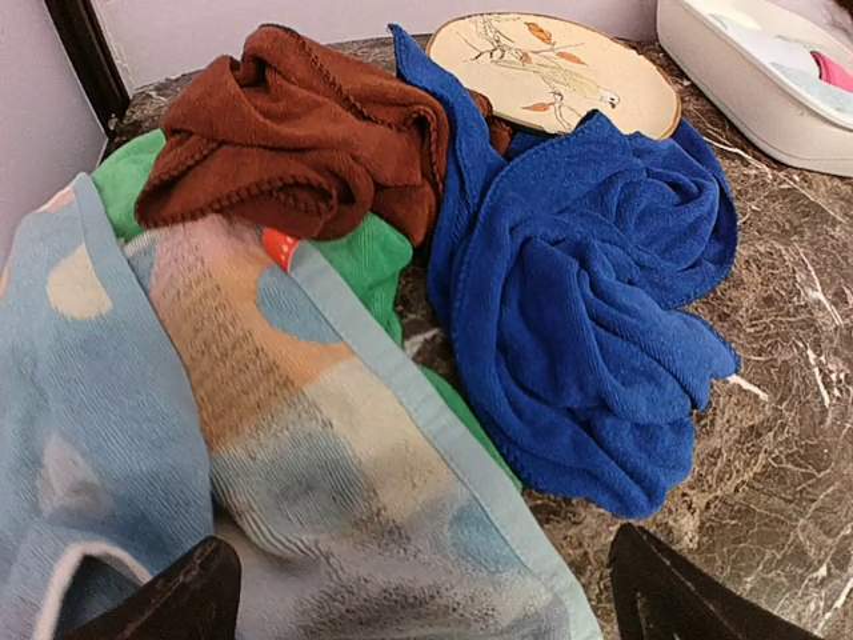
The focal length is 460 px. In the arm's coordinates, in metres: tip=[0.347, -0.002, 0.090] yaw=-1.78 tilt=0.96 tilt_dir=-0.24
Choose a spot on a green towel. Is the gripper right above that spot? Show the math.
Green towel: pixel (371, 256)
Where the gripper would land: (418, 566)
Offset right in the picture ≈ -0.019 m
Offset up in the picture ≈ 0.120 m
Picture right, in the arm's axes = (cos(yaw), sin(yaw)) = (cos(-1.78), sin(-1.78)) = (-0.208, -0.978)
Picture up, in the arm's axes = (-sin(yaw), cos(yaw)) = (0.978, -0.208)
Move = offset right × picture right + offset up × picture up = -0.019 × (-0.208, -0.978) + 0.120 × (0.978, -0.208) = (0.121, -0.006) m
New position = tip + move = (0.347, -0.002) + (0.121, -0.006) = (0.468, -0.008) m
Length of the move = √(0.121² + (-0.006)²) = 0.121 m
Lined up (within 0.02 m)? 0.121 ≥ 0.02, so no
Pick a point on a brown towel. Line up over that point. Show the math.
Brown towel: pixel (295, 139)
Where the gripper would land: (418, 566)
Offset right in the picture ≈ -0.048 m
Offset up in the picture ≈ 0.145 m
Picture right, in the arm's axes = (cos(yaw), sin(yaw)) = (cos(-1.78), sin(-1.78)) = (-0.208, -0.978)
Picture up, in the arm's axes = (-sin(yaw), cos(yaw)) = (0.978, -0.208)
Move = offset right × picture right + offset up × picture up = -0.048 × (-0.208, -0.978) + 0.145 × (0.978, -0.208) = (0.152, 0.017) m
New position = tip + move = (0.347, -0.002) + (0.152, 0.017) = (0.499, 0.015) m
Length of the move = √(0.152² + 0.017²) = 0.153 m
Lined up before moving (within 0.02 m)? 0.153 ≥ 0.02, so no
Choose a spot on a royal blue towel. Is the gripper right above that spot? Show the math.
Royal blue towel: pixel (596, 192)
Where the gripper would land: (418, 566)
Offset right in the picture ≈ 0.099 m
Offset up in the picture ≈ 0.177 m
Picture right, in the arm's axes = (cos(yaw), sin(yaw)) = (cos(-1.78), sin(-1.78)) = (-0.208, -0.978)
Picture up, in the arm's axes = (-sin(yaw), cos(yaw)) = (0.978, -0.208)
Move = offset right × picture right + offset up × picture up = 0.099 × (-0.208, -0.978) + 0.177 × (0.978, -0.208) = (0.153, -0.134) m
New position = tip + move = (0.347, -0.002) + (0.153, -0.134) = (0.500, -0.136) m
Length of the move = √(0.153² + (-0.134)²) = 0.203 m
Lined up (within 0.02 m)? 0.203 ≥ 0.02, so no
